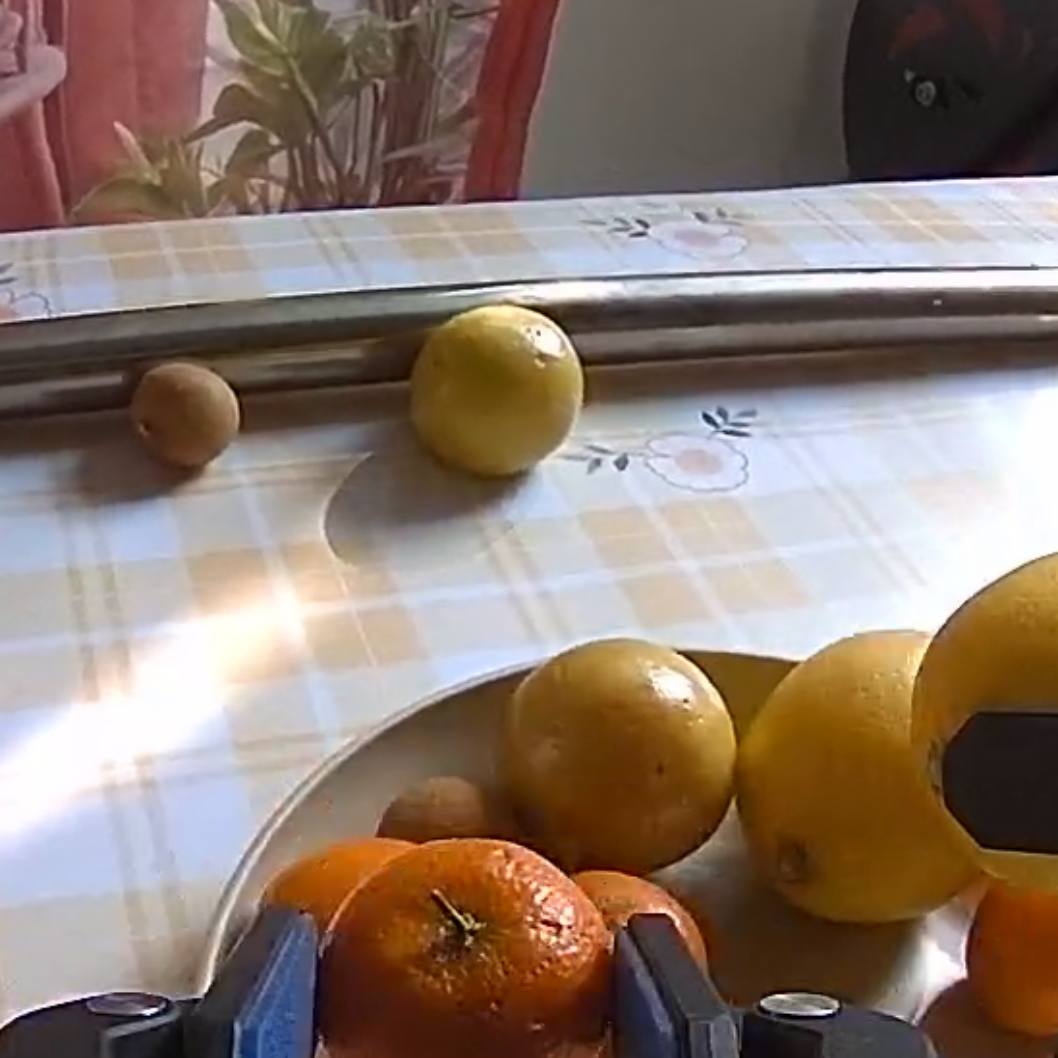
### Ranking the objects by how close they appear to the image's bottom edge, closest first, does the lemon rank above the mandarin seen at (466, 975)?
No

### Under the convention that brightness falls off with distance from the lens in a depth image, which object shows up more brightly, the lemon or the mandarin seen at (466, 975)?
The mandarin

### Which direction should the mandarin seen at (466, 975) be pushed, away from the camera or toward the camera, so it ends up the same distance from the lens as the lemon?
Away from the camera

